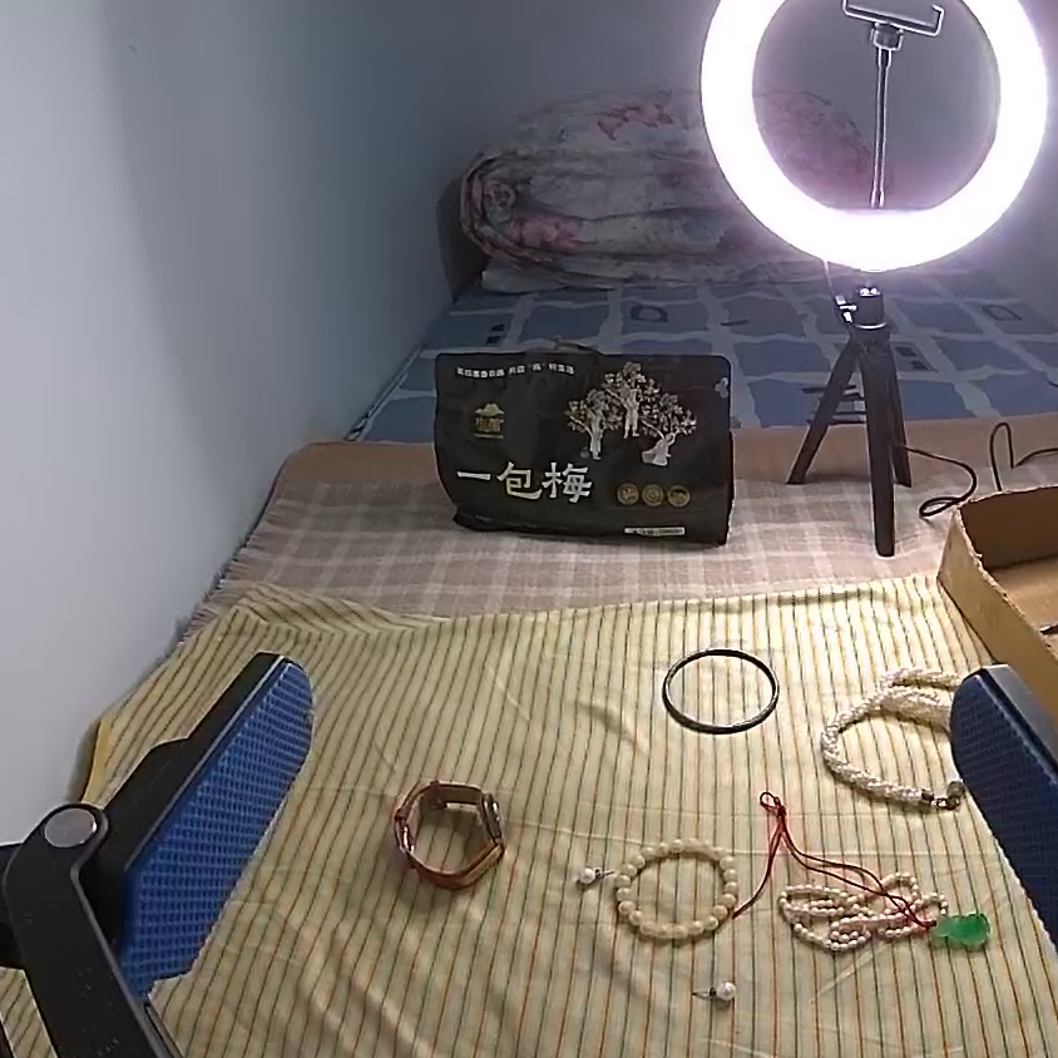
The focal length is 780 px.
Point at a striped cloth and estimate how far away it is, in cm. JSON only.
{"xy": [408, 1049], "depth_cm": 25.5}
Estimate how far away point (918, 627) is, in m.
0.49
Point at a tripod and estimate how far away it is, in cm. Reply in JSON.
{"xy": [868, 336], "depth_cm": 57.1}
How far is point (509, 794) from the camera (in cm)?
39.4
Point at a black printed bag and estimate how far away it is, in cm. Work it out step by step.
Position in the image: (574, 444)
Edge pixels: (435, 439), (732, 450)
Size in pixels = √((732 - 435)² + (450 - 439)²) = 297 px
Physical size ≈ 23.8 cm
Distance = focal length × physical size / size in pixels = 780 × 23.8 / 297 = 62.5 cm
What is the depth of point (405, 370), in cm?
106.0
